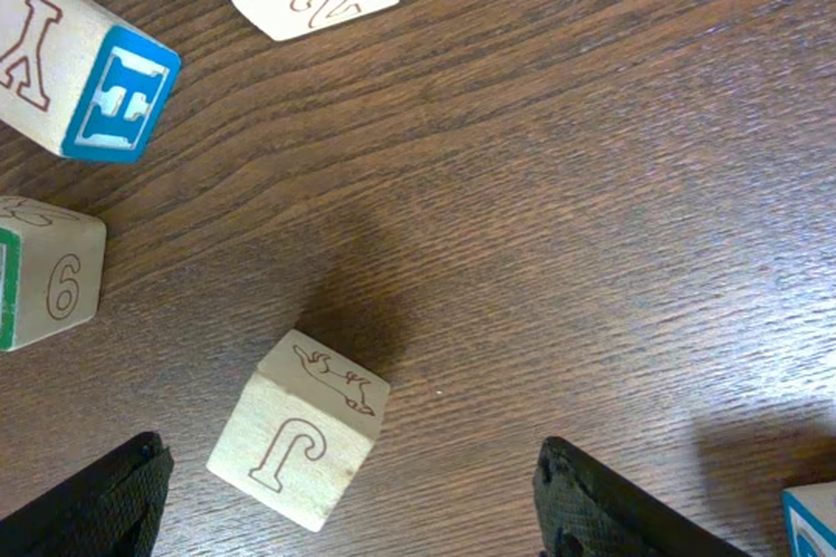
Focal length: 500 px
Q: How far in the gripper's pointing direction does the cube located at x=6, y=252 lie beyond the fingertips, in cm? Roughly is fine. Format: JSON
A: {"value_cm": 3}
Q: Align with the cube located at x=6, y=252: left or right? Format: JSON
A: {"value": "left"}
